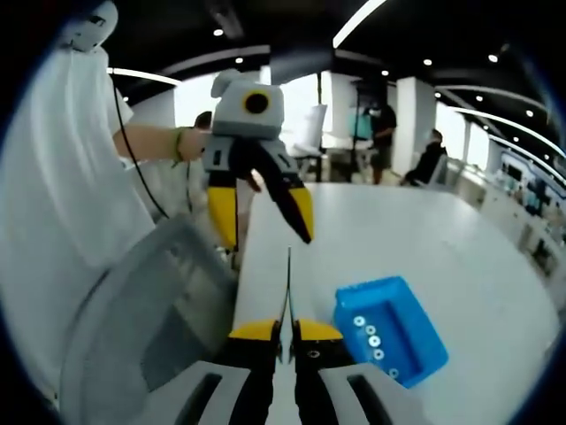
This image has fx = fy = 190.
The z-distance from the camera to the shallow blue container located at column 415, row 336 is 19 cm.
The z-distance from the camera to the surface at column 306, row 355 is 7 cm.
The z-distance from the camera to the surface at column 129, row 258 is 17 cm.
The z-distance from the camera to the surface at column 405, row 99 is 247 cm.
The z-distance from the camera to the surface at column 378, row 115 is 162 cm.
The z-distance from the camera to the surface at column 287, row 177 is 17 cm.
